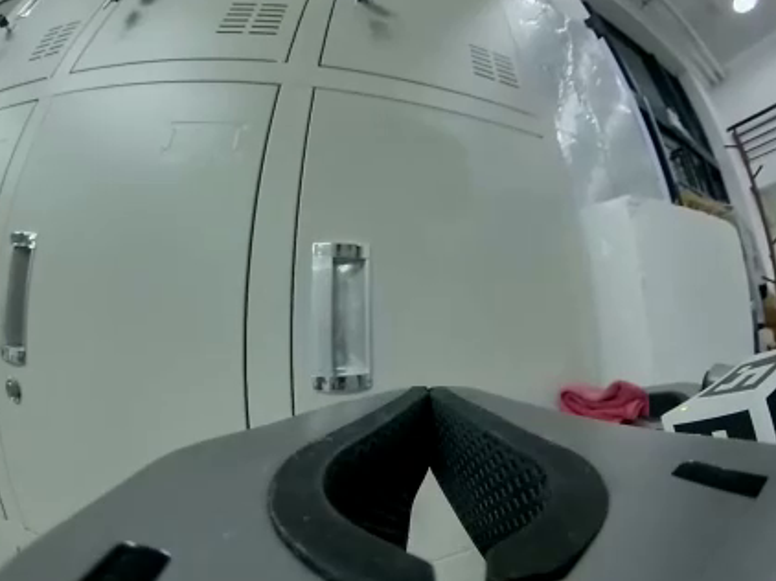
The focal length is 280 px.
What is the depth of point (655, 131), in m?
1.969
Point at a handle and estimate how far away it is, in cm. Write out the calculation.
Pixel: (342, 341)
Endpoints: (311, 318), (370, 318)
Size in the image = 370 - 311 = 59 px
Real size: about 4.2 cm
Distance = focal length * real size / size in the image = 280 * 4.2 / 59 = 19.9 cm
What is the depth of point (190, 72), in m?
0.188
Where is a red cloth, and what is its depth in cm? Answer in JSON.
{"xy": [624, 401], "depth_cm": 18.2}
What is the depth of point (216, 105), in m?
0.191
